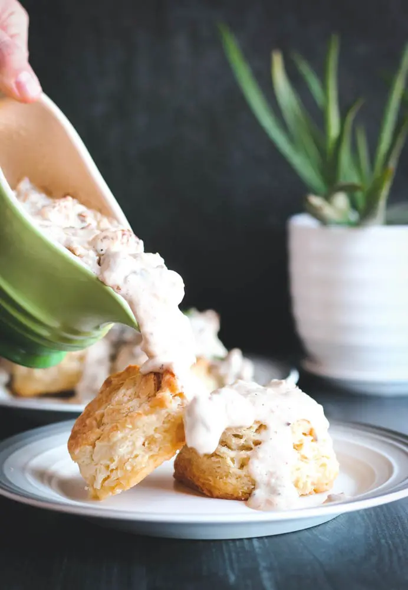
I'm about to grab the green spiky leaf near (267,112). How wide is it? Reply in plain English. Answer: Approximately 1.1 centimeters.
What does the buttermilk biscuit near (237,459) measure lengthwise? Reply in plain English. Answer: Probably 6.8 centimeters.
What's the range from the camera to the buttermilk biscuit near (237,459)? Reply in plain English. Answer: Roughly 55.2 centimeters from the viewpoint.
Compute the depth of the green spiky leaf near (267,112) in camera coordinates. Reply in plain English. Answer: 80.9 centimeters.
